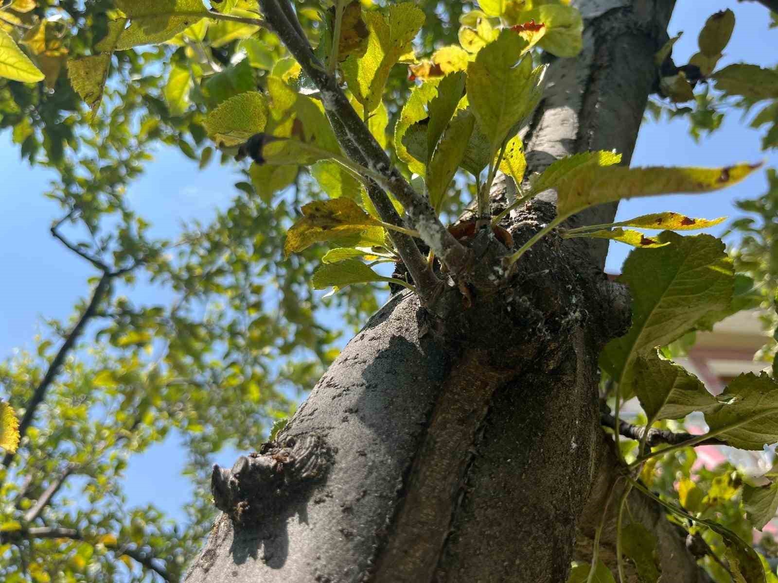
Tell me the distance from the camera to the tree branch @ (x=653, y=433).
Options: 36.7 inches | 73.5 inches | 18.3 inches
18.3 inches
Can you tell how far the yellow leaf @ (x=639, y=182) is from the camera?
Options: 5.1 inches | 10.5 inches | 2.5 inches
10.5 inches
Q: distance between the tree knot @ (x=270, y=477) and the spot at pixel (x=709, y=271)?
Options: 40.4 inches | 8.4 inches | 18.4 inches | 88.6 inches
8.4 inches
